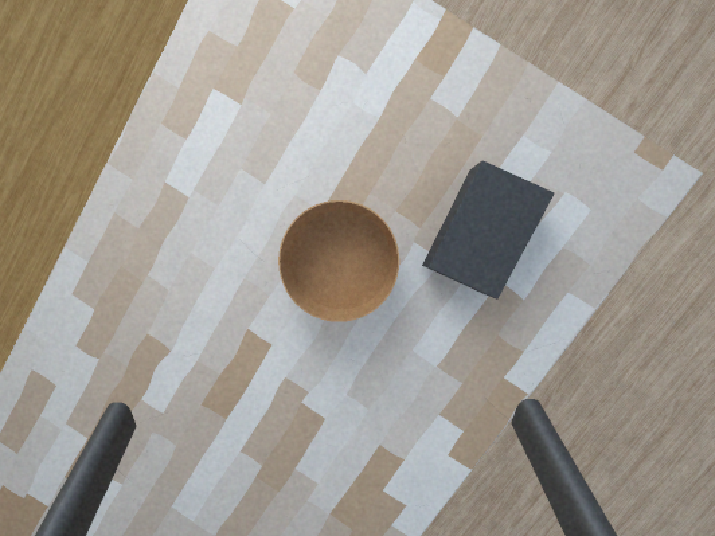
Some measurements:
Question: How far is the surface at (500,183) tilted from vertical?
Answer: 90 deg.

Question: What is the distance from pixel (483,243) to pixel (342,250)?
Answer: 14.8 cm.

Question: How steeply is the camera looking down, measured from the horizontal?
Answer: 87 deg.

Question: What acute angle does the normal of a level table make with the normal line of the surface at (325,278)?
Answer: 0 deg.

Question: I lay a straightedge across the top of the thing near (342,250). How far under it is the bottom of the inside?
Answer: 5.6 cm.

